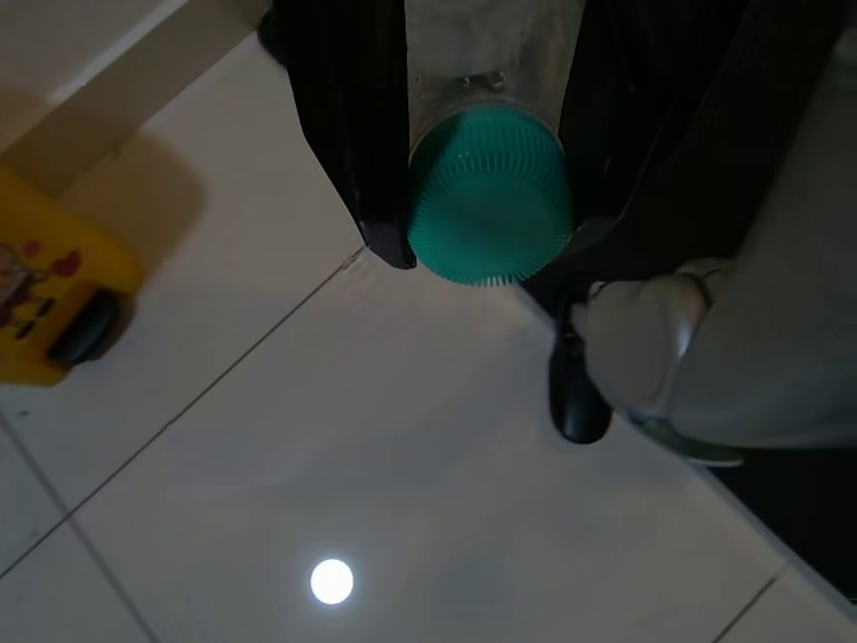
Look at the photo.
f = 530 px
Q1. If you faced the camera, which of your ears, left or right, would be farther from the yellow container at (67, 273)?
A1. left

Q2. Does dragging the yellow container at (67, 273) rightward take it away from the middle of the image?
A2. no

